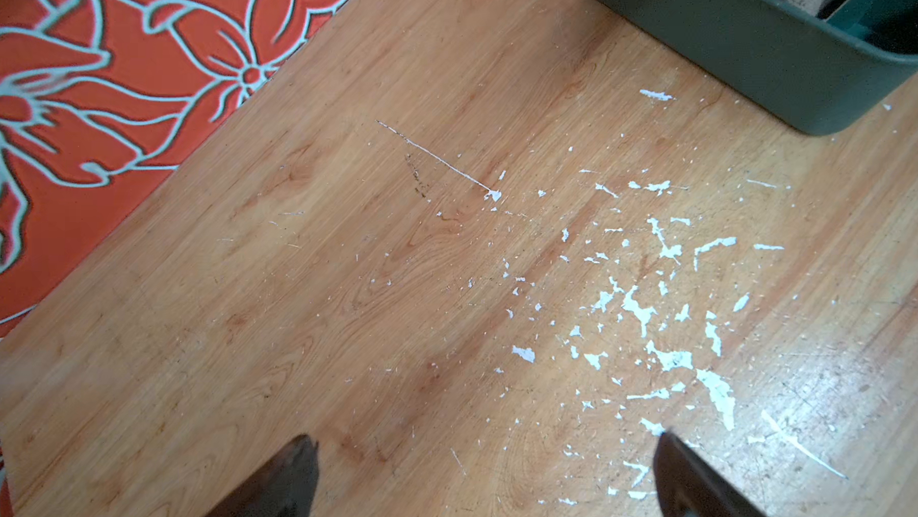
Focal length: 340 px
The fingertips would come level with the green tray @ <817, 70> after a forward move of 20 cm.
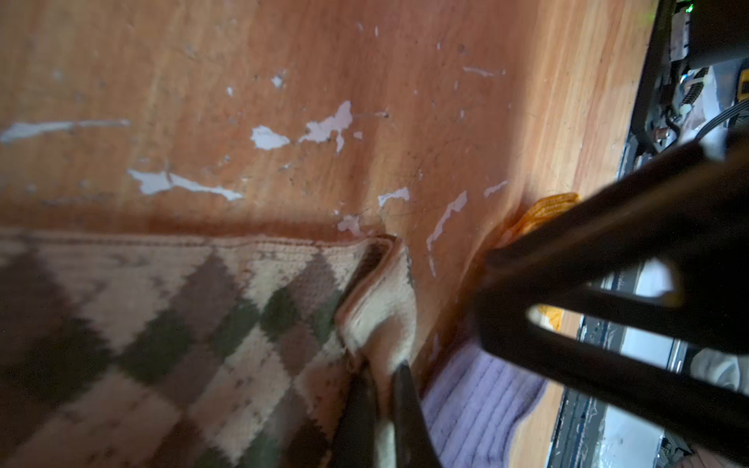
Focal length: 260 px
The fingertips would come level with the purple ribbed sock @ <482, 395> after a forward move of 2 cm.
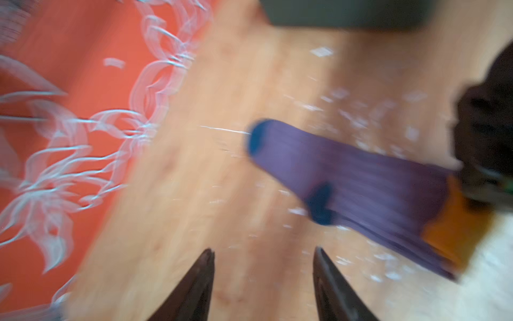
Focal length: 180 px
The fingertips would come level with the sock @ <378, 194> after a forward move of 10 cm.
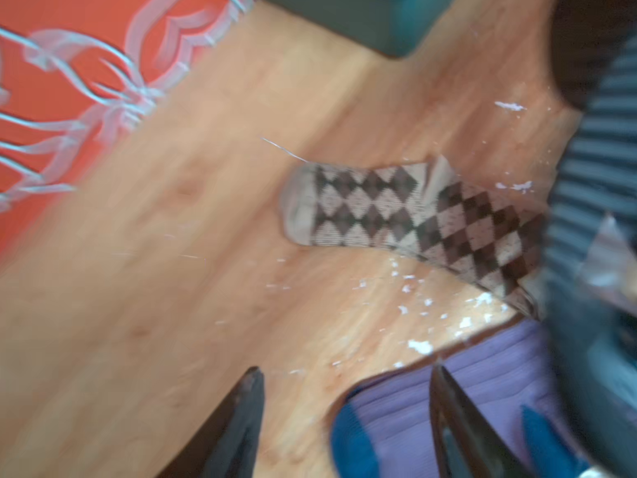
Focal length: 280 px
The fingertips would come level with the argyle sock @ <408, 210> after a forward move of 20 cm.
